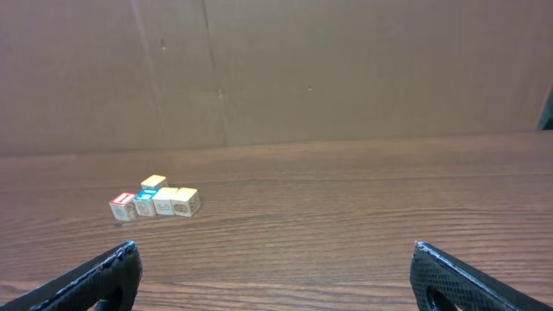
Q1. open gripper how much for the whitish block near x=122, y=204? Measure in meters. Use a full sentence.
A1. The physical width of the whitish block near x=122, y=204 comes out to 0.035 m.

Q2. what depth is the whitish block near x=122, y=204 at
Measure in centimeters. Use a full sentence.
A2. The whitish block near x=122, y=204 sits 41.3 cm from the camera.

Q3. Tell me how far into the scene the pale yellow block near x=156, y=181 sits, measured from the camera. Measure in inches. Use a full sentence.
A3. In this image, the depth of the pale yellow block near x=156, y=181 is roughly 18.3 in.

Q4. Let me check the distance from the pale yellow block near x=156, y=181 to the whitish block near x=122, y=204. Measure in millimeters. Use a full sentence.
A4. A straight line from the pale yellow block near x=156, y=181 to the whitish block near x=122, y=204 would be 66 mm long.

